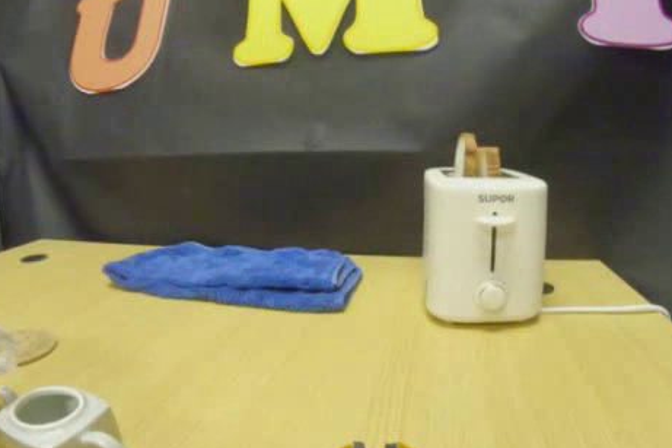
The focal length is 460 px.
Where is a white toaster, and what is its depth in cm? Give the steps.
Position in the image: (486, 209)
Edge pixels: (423, 244), (543, 247)
Size in pixels = sqrt((543 - 423)^2 + (247 - 244)^2) = 120 px
Physical size: about 12.5 cm
Depth = focal length * physical size / size in pixels = 460 * 12.5 / 120 = 47.9 cm
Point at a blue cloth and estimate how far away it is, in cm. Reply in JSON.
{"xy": [279, 279], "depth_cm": 55.2}
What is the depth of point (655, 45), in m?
0.518
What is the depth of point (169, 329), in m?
0.458
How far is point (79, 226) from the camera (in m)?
0.865
